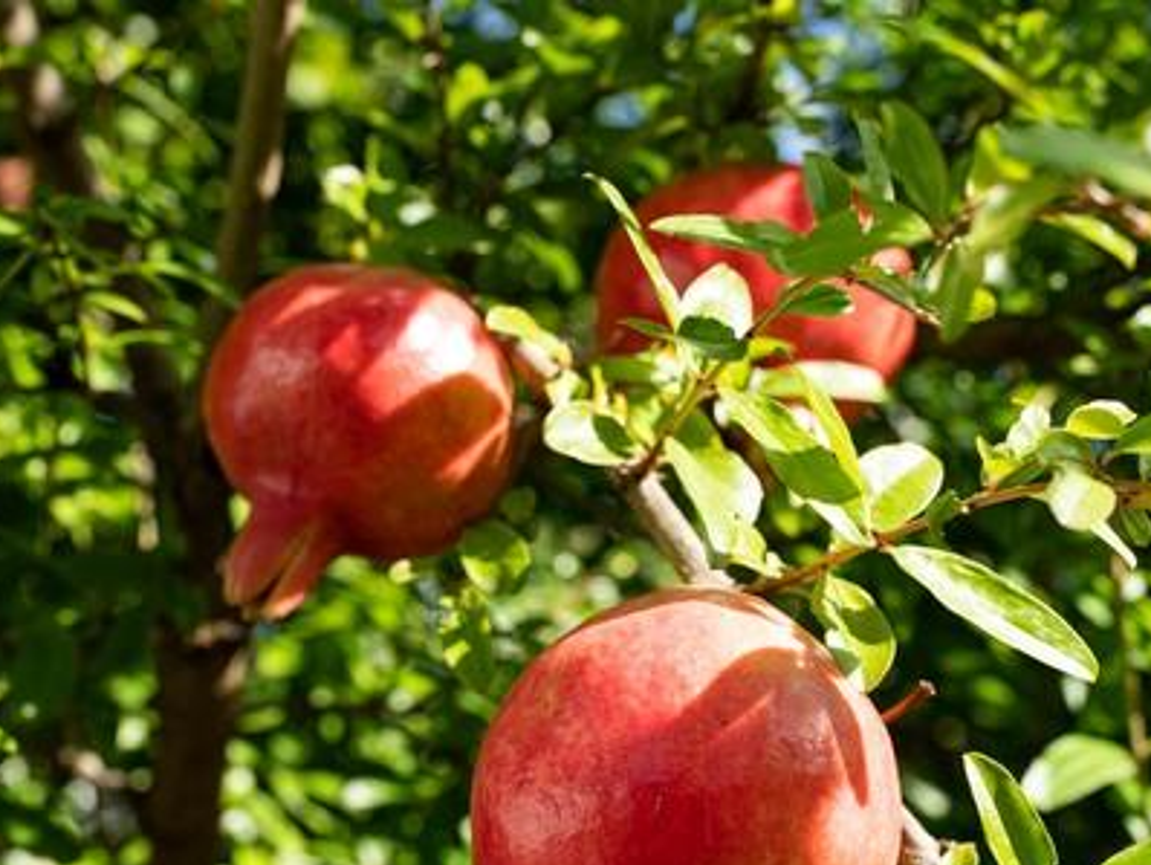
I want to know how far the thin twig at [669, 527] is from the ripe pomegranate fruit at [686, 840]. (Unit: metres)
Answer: 0.10
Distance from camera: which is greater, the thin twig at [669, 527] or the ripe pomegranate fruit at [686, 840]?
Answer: thin twig
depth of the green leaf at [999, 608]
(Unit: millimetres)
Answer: 557
